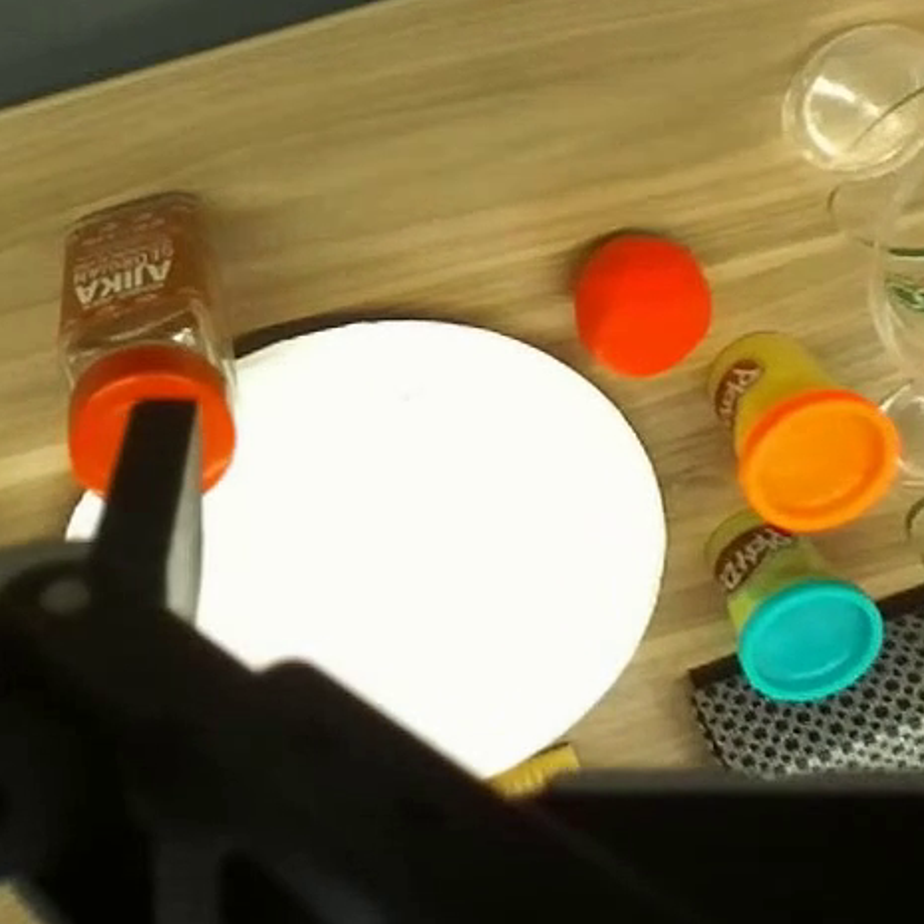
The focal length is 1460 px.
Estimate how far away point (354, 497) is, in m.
0.52
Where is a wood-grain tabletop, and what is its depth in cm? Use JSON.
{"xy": [434, 124], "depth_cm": 46.3}
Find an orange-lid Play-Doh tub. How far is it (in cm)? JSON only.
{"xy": [807, 448], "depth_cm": 47.4}
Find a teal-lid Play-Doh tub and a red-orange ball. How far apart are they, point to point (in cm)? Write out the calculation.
Teal-lid Play-Doh tub: at (807, 636), depth ≈ 51.2 cm
Red-orange ball: at (640, 305), depth ≈ 45.5 cm
Difference across the image ≈ 13.9 cm
Depth difference = 51.2 - 45.5 = 5.7 cm
Straight-line distance = √(difference across the image² + depth difference²) = √(13.9² + 5.7²) = 15.0 cm
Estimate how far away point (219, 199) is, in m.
0.47
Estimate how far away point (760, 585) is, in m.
0.52
